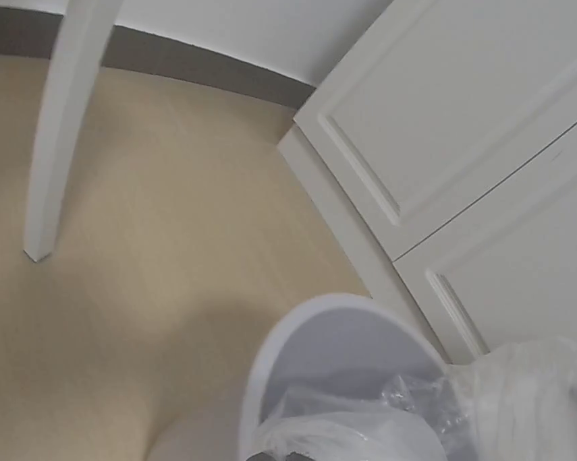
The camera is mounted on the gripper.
Along the optical axis, pixel (18, 13) is offset behind pixel (84, 354) by 13.1 cm.
Along the optical axis, pixel (378, 283) is offset behind pixel (524, 44) by 22.3 cm.
Along the optical axis, pixel (156, 240) is offset behind pixel (148, 460) by 19.3 cm.
Measured point to point, pixel (524, 44) and pixel (148, 460) are 77.4 cm apart.
